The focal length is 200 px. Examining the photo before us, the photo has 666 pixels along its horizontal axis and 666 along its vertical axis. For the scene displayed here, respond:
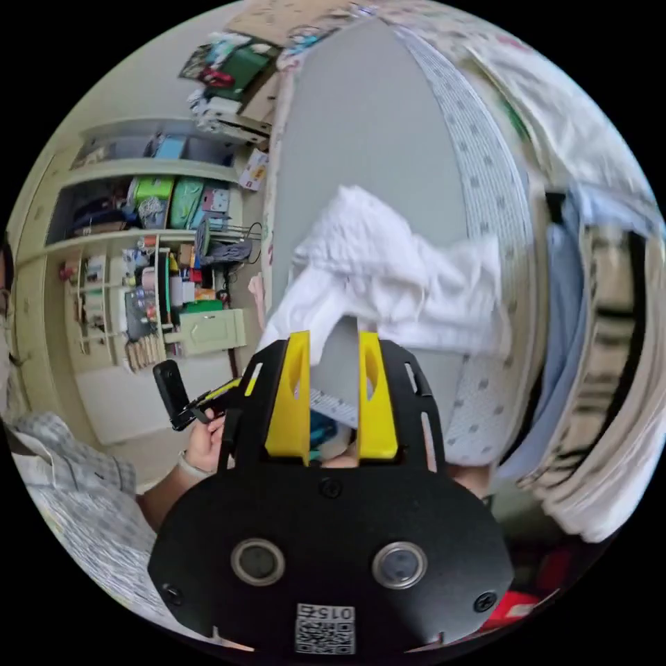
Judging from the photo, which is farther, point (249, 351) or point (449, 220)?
point (249, 351)

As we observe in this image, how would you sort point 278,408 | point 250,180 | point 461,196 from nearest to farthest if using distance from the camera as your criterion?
point 278,408 → point 461,196 → point 250,180

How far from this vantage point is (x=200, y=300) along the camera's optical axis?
6.464 feet

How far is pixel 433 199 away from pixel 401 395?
307mm

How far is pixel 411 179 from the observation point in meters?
0.246

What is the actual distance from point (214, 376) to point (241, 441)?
9.661 feet

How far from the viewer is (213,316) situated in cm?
190.4

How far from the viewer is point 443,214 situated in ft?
0.745

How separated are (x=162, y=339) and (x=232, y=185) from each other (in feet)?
6.348

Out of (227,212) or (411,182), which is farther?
(227,212)

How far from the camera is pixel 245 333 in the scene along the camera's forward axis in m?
2.209

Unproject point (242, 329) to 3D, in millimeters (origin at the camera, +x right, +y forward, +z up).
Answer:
(-1083, 2183, 120)

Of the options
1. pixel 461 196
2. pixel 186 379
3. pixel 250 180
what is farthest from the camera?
pixel 186 379

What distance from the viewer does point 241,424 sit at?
0.218 feet

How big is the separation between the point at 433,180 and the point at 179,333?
7.566 ft

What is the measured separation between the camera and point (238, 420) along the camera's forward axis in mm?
68

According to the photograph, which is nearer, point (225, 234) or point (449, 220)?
point (449, 220)

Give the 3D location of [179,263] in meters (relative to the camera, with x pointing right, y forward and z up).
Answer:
(-1.723, 1.697, 0.853)

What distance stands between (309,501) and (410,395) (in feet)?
0.186

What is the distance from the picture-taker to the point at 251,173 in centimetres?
139.0

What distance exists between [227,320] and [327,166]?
6.780ft

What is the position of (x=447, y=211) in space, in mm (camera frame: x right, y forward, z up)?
(165, 223, 187)

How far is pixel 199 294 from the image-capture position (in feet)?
6.454
